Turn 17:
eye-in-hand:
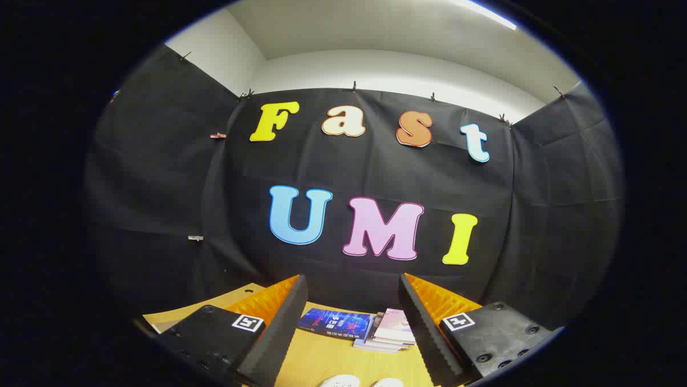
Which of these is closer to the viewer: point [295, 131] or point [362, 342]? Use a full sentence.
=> Comparing how far point [295, 131] and point [362, 342] are from the camera, the nearer is point [362, 342].
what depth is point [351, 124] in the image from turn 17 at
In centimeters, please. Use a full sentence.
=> In camera coordinates, point [351, 124] in the image from turn 17 has a depth of 98.4 centimetres.
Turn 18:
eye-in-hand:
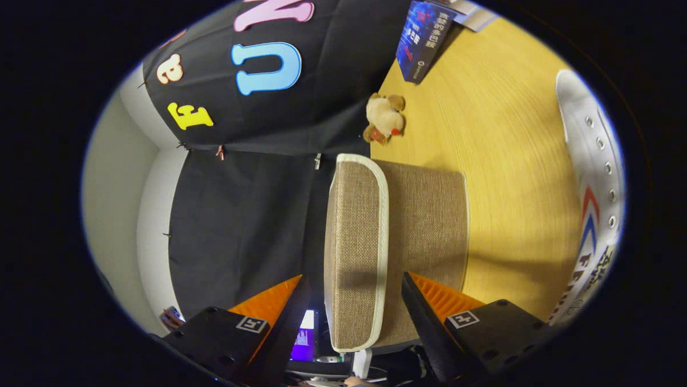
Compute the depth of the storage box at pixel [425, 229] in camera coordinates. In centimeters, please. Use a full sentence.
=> The camera sees the storage box at pixel [425, 229] at a depth of 19.0 centimetres.
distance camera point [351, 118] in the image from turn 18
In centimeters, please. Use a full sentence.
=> The z-distance from the camera to point [351, 118] in the image from turn 18 is 89.3 centimetres.
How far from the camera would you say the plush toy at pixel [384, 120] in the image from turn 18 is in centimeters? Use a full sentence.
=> The depth of the plush toy at pixel [384, 120] in the image from turn 18 is 42.9 centimetres.
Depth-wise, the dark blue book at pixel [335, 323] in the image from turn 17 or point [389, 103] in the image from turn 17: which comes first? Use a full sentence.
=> Between the dark blue book at pixel [335, 323] in the image from turn 17 and point [389, 103] in the image from turn 17, the one that comes first in depth is the dark blue book at pixel [335, 323] in the image from turn 17.
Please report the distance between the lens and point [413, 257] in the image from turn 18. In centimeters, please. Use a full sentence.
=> Along the camera's viewing axis, point [413, 257] in the image from turn 18 is 18.1 centimetres out.
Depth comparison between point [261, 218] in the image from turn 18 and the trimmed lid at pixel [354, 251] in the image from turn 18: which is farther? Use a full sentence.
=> Out of point [261, 218] in the image from turn 18 and the trimmed lid at pixel [354, 251] in the image from turn 18, the one further from the camera is point [261, 218] in the image from turn 18.
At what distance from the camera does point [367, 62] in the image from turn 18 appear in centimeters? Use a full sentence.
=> Seen from the camera, point [367, 62] in the image from turn 18 lies at a depth of 53.1 centimetres.
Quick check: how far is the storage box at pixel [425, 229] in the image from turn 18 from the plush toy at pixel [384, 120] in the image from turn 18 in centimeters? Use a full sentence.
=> In the real scene, the storage box at pixel [425, 229] in the image from turn 18 and the plush toy at pixel [384, 120] in the image from turn 18 are separated by 35.2 centimetres, point to point.
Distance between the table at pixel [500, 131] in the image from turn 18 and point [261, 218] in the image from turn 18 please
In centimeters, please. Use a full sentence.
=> Taking depth into account, the table at pixel [500, 131] in the image from turn 18 and point [261, 218] in the image from turn 18 are 112.5 centimetres apart.
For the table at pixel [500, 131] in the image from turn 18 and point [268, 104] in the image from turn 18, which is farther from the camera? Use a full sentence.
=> Checking the table at pixel [500, 131] in the image from turn 18 against point [268, 104] in the image from turn 18, the farther from the camera turns out to be point [268, 104] in the image from turn 18.
